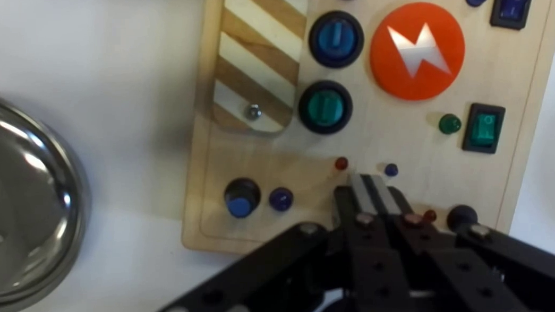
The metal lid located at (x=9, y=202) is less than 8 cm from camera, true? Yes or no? No.
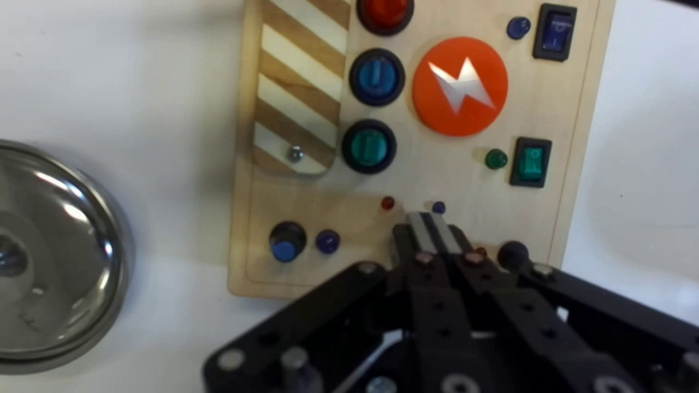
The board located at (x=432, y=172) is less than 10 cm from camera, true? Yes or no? No.
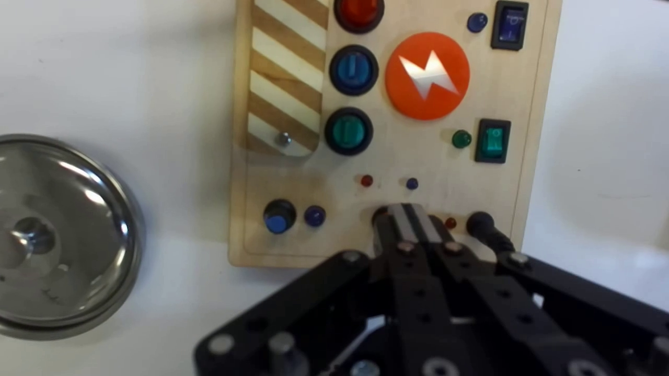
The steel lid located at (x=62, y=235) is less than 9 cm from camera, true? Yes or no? No.
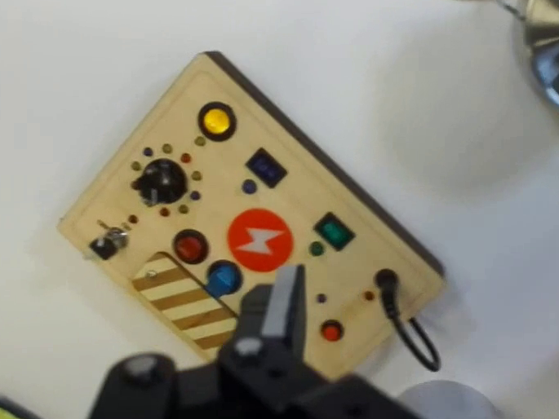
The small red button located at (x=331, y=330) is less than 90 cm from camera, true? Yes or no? Yes.
